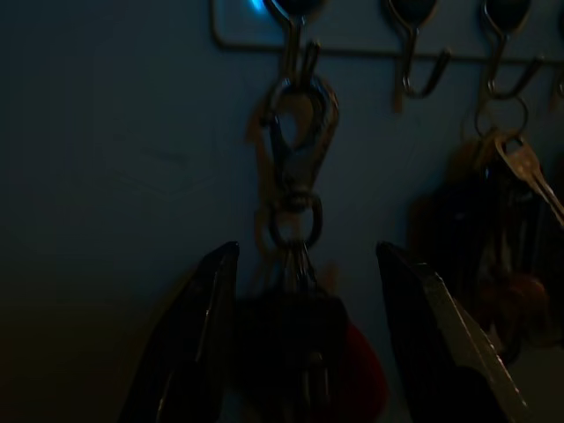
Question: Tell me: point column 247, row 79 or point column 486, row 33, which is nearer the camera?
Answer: point column 247, row 79

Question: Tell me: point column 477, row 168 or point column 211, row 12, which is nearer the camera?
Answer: point column 211, row 12

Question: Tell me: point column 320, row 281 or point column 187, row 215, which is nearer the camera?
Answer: point column 187, row 215

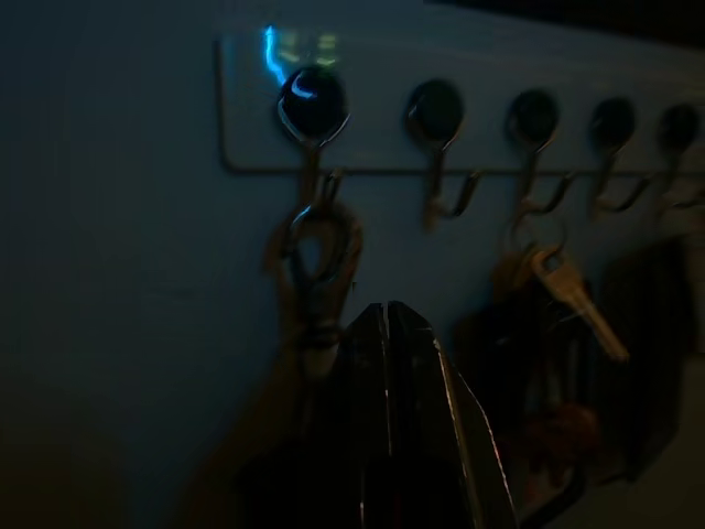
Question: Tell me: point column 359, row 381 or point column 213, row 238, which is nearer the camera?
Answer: point column 359, row 381

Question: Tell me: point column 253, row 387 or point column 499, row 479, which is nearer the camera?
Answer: point column 499, row 479

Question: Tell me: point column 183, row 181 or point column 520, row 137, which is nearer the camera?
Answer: point column 183, row 181

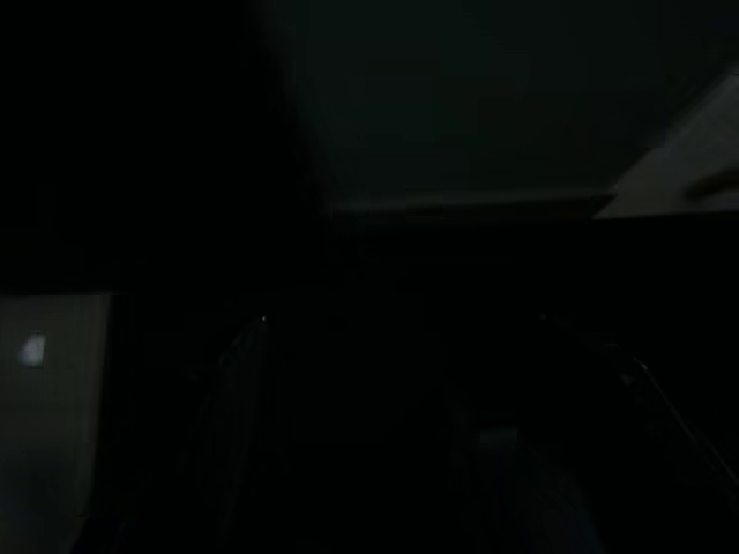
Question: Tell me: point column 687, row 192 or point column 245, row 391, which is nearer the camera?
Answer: point column 245, row 391

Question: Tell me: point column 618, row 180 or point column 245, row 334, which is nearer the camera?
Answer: point column 245, row 334

